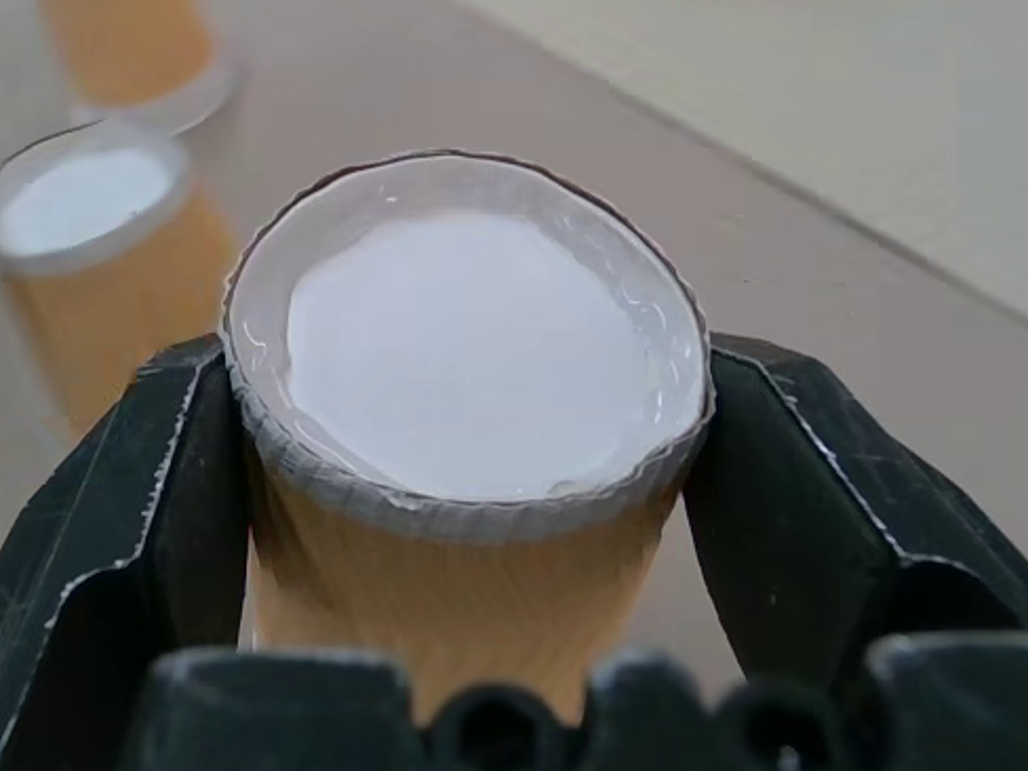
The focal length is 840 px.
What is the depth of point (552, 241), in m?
0.105
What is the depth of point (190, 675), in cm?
5.4
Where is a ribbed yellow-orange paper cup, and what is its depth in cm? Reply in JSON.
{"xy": [428, 531], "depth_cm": 7.7}
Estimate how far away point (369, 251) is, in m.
0.103
